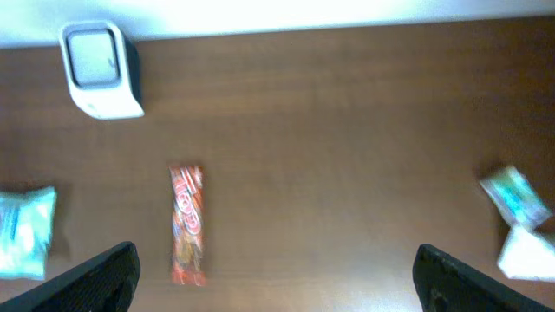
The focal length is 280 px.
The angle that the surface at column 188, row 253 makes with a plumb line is 90°.
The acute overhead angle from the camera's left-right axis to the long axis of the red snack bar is 85°.
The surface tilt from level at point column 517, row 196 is 25°.
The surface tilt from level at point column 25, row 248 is 38°.
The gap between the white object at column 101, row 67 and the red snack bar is 10 cm.
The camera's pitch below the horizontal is 79°.
